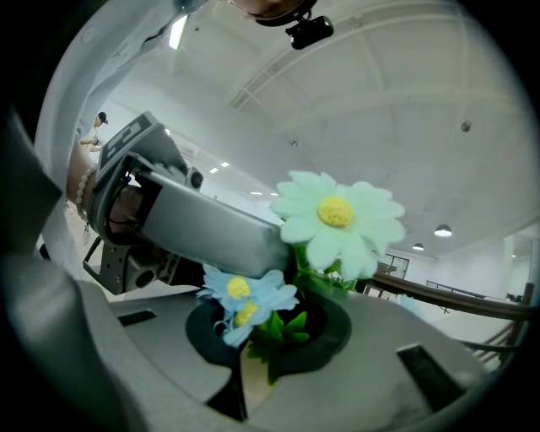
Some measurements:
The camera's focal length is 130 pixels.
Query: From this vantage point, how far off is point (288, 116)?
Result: 247 cm
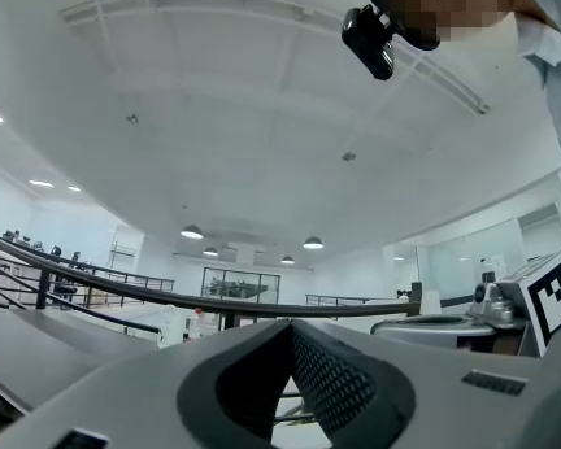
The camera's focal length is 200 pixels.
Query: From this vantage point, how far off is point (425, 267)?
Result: 433 cm
